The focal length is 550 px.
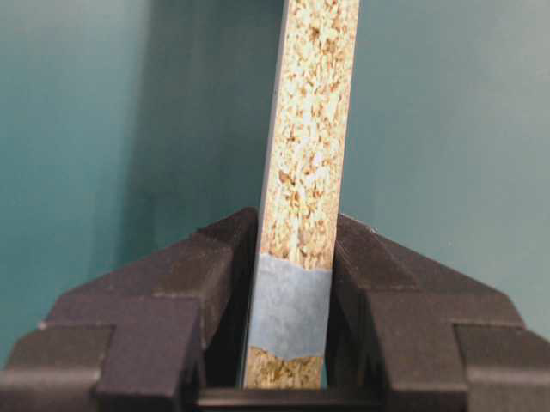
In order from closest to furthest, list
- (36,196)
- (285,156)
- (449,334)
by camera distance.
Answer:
(449,334) → (285,156) → (36,196)

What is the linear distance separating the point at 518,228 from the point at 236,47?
10.5 centimetres

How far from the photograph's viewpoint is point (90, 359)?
7.0 centimetres

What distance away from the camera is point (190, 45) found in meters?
0.166

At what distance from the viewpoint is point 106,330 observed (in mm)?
76

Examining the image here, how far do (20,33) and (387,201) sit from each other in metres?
0.123

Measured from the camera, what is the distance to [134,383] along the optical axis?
66 mm

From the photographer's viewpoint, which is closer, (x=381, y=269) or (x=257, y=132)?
(x=381, y=269)

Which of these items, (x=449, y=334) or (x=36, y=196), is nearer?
(x=449, y=334)

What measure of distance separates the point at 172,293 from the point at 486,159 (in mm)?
124

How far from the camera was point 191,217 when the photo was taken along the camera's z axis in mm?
165

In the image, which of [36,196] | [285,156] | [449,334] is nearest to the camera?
[449,334]

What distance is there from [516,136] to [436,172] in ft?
0.094

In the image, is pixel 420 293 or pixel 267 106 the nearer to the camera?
pixel 420 293

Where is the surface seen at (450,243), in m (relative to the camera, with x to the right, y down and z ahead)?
(0.058, 0.013, 0.171)

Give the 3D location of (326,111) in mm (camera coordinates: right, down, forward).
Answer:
(12, -18, 111)

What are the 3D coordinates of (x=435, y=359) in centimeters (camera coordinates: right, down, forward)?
(2.2, 2.0, 7.1)

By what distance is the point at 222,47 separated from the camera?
166 mm

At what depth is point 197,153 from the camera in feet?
0.542

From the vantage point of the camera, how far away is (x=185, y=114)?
0.166 m

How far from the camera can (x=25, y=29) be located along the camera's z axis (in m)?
0.165

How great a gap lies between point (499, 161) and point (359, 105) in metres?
0.048

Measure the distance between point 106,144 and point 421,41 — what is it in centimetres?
10.2
